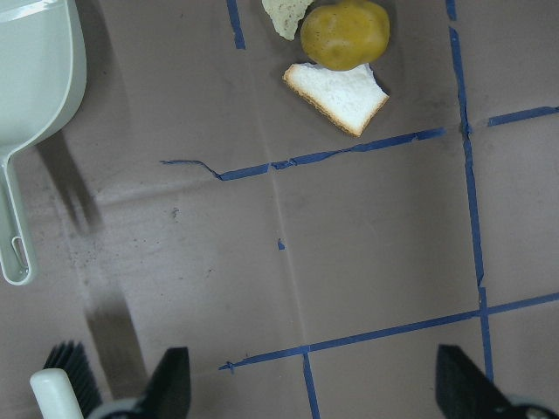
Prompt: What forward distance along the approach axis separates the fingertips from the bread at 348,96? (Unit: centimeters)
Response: Approx. 30.9 centimeters

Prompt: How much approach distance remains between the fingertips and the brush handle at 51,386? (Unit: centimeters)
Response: Approx. 20.4 centimeters

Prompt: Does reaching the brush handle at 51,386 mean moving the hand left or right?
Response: Left

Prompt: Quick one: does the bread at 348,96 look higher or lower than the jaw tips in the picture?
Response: Higher

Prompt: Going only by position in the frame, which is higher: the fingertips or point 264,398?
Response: The fingertips

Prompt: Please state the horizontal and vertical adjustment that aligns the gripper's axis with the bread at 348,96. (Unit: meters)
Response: 0.061 meters right, then 0.150 meters up

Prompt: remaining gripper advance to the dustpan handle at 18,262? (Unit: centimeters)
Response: Approx. 24.8 centimeters

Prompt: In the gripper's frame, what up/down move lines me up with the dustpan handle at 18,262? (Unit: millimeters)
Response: 23 millimeters down

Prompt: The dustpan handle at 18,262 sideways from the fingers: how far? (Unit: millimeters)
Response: 279 millimeters left

